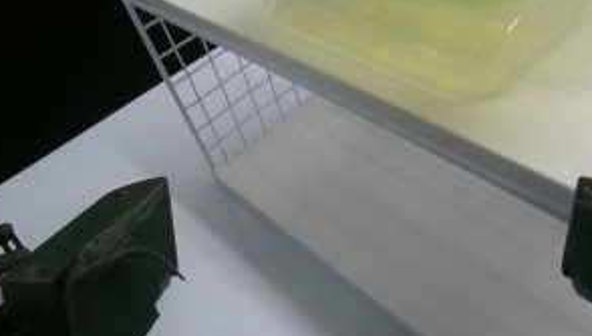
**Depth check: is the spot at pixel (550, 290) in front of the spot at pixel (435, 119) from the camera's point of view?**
no

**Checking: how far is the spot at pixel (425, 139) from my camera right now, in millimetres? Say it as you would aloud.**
one hundred fifty-one millimetres

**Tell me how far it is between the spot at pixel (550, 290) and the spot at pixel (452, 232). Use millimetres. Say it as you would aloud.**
seventy-six millimetres

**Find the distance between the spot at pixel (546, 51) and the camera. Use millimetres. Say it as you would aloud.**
one hundred fifty-six millimetres

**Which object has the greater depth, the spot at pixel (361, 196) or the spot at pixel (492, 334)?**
the spot at pixel (361, 196)

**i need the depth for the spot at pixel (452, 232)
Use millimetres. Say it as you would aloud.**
three hundred twenty-two millimetres

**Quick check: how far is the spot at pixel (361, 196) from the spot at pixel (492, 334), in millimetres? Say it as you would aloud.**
one hundred forty-five millimetres

